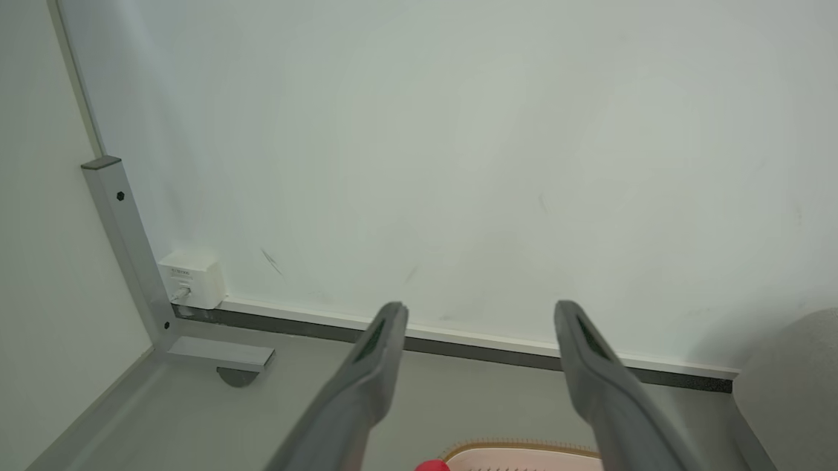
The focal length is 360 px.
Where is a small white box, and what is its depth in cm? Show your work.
Location: (192, 275)
Edges: (185, 251), (200, 307)
Size in pixels = √((200 − 185)² + (307 − 251)²) = 58 px
Actual size ≈ 10.9 cm
Distance = focal length × actual size / size in pixels = 360 × 10.9 / 58 = 67.7 cm
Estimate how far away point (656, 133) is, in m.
0.538
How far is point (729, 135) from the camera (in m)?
0.534
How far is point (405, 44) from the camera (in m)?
0.490
